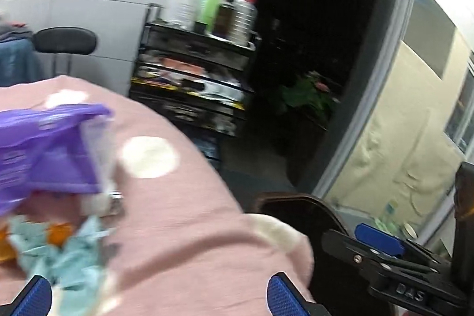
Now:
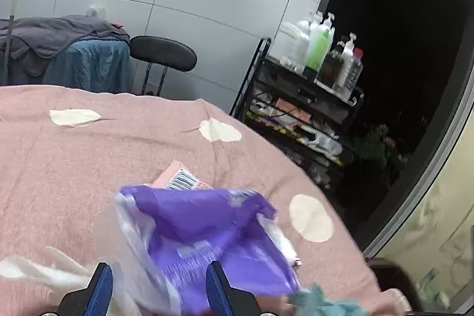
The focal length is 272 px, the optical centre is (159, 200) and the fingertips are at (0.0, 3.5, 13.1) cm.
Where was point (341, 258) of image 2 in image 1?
[180, 190]
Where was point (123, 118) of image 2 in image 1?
out of view
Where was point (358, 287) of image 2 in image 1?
[196, 216]
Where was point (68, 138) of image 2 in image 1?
out of view
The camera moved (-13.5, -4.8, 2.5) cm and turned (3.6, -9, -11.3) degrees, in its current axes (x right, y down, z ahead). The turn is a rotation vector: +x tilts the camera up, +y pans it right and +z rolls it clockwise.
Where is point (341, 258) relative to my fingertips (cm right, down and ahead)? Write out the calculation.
Same point in image 1: (180, 190)
Lens distortion: too large to triangulate
Depth by eye ≈ 24.3 cm
Right of the camera ≈ 19.7 cm
Down from the camera ≈ 6.4 cm
Offset = (right, down, depth) − fingertips = (19.7, 6.4, 24.3) − (0.0, 3.5, 13.1) = (19.7, 2.9, 11.2) cm
Would the fingertips close on that exact spot? no
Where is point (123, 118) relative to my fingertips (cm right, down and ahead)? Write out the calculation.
Same point in image 1: out of view, so can't triangulate
Depth by eye ≈ 34.3 cm
Right of the camera ≈ -4.7 cm
Down from the camera ≈ -10.6 cm
Offset = (right, down, depth) − fingertips = (-4.7, -10.6, 34.3) − (0.0, 3.5, 13.1) = (-4.7, -14.1, 21.2) cm
Would the fingertips close on that exact spot? no
